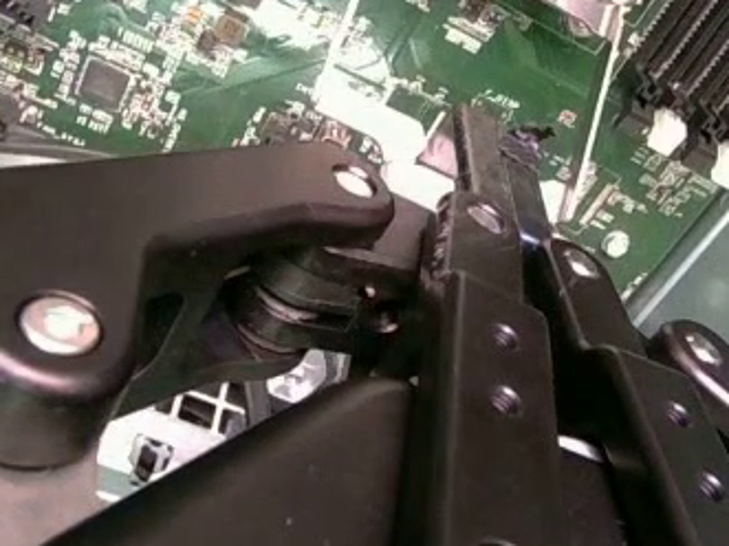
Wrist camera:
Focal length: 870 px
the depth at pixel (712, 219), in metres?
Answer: Its depth is about 0.240 m.
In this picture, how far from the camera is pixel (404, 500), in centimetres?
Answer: 7.4 cm.
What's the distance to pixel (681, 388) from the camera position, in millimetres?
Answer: That's 99 mm.
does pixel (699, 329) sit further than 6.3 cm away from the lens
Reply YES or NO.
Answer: YES.
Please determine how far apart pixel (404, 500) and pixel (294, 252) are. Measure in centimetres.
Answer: Close to 4.1 cm.
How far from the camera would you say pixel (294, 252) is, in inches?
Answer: That's 4.2 in.
